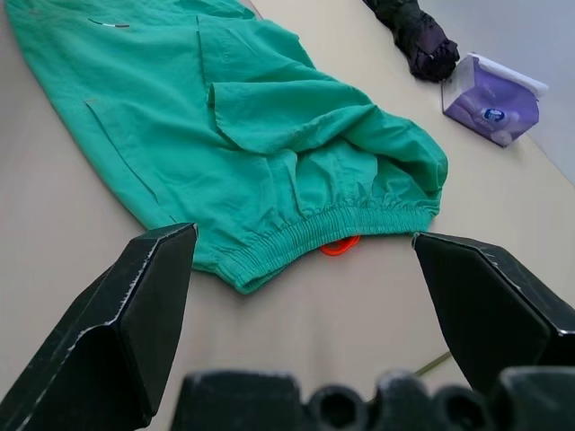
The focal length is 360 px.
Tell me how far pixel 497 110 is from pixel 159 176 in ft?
1.588

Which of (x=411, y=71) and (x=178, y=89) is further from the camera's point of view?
(x=411, y=71)

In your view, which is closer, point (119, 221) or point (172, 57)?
point (119, 221)

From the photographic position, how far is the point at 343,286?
29.7 centimetres

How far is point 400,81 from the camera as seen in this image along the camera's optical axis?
54.5 cm

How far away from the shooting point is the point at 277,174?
0.300 m

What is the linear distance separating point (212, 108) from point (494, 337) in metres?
0.305

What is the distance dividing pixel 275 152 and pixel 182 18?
0.220 metres

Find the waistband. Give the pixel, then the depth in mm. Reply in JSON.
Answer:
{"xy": [342, 230], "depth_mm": 308}

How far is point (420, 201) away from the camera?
1.204 ft

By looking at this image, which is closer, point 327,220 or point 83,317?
point 83,317

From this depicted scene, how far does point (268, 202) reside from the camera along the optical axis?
0.916ft

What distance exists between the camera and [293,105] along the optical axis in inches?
13.89

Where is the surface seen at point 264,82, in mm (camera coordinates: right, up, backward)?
(-21, 136, -364)

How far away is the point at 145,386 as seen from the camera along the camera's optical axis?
6.4 centimetres

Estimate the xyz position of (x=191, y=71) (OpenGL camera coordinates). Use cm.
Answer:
(-9.3, 14.3, -35.1)

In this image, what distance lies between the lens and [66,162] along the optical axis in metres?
0.256

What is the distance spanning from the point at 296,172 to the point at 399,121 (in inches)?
4.88
